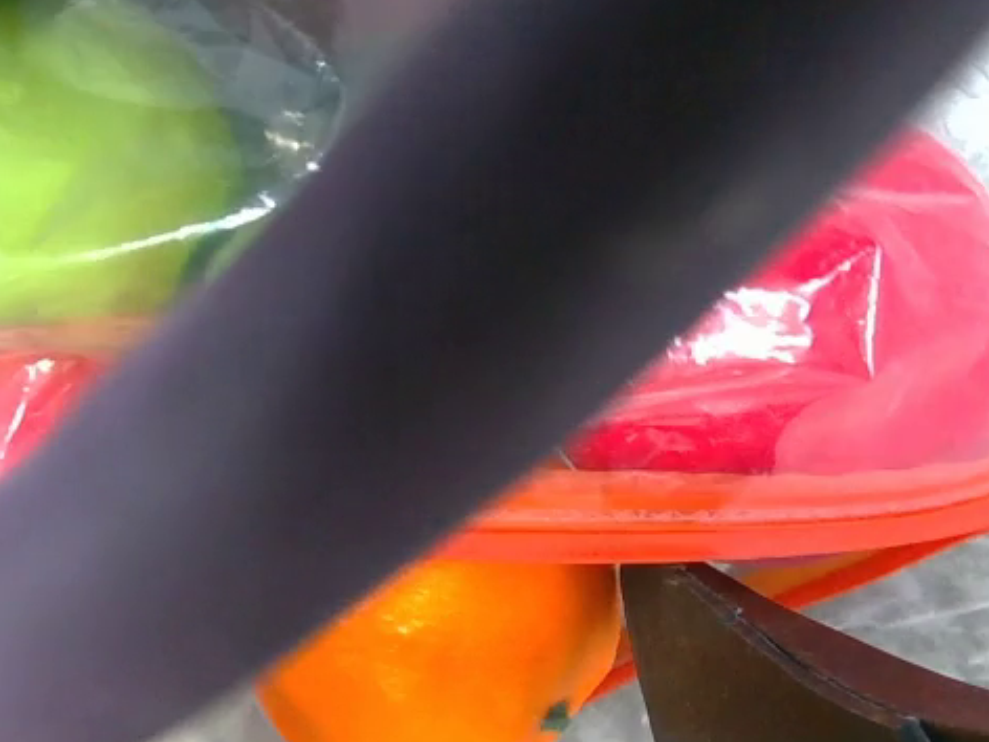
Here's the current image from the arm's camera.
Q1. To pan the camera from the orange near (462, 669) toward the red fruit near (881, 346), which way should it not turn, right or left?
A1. left

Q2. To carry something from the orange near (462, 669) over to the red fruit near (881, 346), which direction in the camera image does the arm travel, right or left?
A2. right

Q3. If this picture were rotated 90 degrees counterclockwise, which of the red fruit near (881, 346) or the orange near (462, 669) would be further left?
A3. the red fruit

